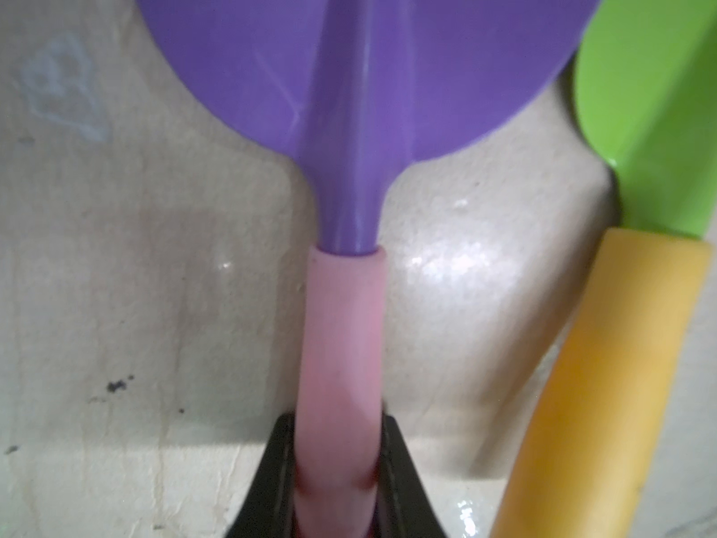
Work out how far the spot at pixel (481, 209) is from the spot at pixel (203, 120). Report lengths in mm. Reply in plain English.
As the crow flies, the spot at pixel (481, 209) to the spot at pixel (203, 120) is 61 mm.

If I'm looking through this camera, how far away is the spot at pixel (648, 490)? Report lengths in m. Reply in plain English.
The spot at pixel (648, 490) appears at a camera distance of 0.126 m.

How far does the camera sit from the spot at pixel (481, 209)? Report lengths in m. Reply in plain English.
The camera sees the spot at pixel (481, 209) at a depth of 0.070 m.

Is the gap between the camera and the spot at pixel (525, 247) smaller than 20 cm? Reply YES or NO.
YES

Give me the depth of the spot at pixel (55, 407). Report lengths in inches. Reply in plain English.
The spot at pixel (55, 407) sits 3.1 in from the camera.

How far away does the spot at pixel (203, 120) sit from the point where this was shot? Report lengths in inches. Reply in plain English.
The depth of the spot at pixel (203, 120) is 2.2 in.

